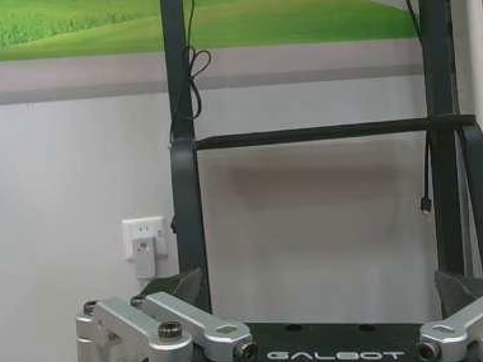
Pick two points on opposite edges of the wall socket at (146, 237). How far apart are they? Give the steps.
Real span ~ 8.4 cm
Endpoints: (123, 240), (165, 236)
Apparent span = sqrt((165 - 123)**2 + (240 - 236)**2) = 42 px
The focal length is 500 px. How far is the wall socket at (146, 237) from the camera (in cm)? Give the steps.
Distance = focal length * real span / apparent span = 500 * 8.4 / 42 = 100.0 cm
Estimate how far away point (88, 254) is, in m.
1.01
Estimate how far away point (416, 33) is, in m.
1.13
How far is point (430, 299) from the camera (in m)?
1.17
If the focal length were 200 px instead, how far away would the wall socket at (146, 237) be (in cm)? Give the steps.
Distance = focal length * real span / apparent span = 200 * 8.4 / 42 = 40.0 cm
